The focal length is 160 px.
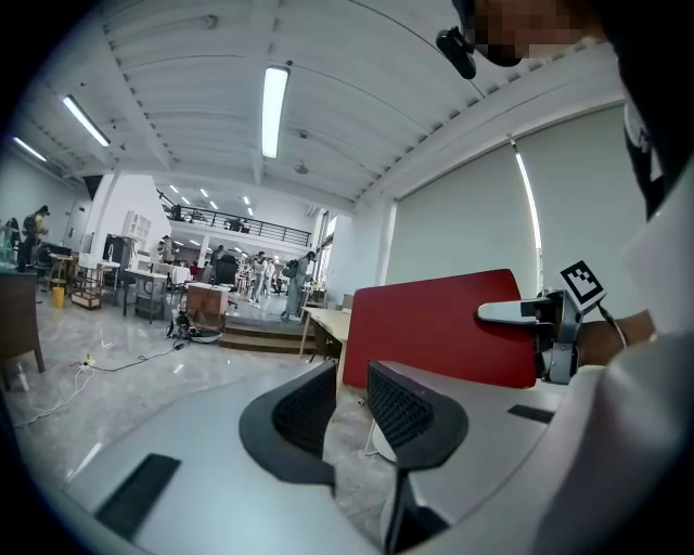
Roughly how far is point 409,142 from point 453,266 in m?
1.560

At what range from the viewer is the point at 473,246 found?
1239 millimetres

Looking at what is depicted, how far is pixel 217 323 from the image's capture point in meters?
2.102

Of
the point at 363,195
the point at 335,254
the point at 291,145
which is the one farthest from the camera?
the point at 335,254

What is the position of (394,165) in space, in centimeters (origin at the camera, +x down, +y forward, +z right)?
(-162.0, 201.4, 62.3)

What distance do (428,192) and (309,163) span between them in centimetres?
179.0

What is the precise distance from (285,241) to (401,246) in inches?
146.55

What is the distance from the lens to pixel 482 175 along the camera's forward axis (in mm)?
1150

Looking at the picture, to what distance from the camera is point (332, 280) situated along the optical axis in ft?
12.863

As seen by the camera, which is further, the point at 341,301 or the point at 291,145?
the point at 341,301

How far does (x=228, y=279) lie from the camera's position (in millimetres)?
3117

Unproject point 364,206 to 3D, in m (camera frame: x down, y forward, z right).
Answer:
(-1.364, 2.913, 0.274)

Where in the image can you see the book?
(439, 325)

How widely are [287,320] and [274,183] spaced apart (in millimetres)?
2688

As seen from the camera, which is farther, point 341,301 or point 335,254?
point 335,254

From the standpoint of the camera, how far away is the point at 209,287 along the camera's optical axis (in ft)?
6.725

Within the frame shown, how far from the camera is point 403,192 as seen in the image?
2151 mm

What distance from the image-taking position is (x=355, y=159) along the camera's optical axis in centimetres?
203.4
